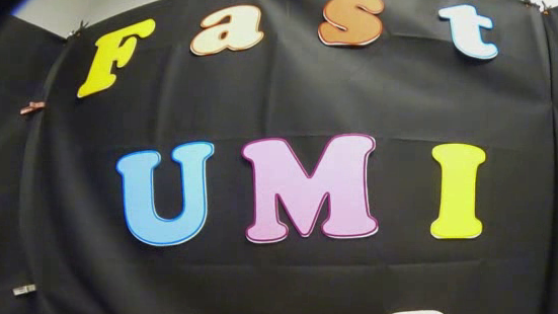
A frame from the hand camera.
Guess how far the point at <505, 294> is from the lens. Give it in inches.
It's roughly 29.4 in from the lens.
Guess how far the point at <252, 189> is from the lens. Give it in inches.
It's roughly 36.9 in from the lens.
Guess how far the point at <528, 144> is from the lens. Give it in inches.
It's roughly 33.1 in from the lens.
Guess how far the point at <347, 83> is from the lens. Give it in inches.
It's roughly 38.0 in from the lens.
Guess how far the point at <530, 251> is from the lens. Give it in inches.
It's roughly 30.0 in from the lens.
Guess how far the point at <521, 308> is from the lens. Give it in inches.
It's roughly 28.5 in from the lens.
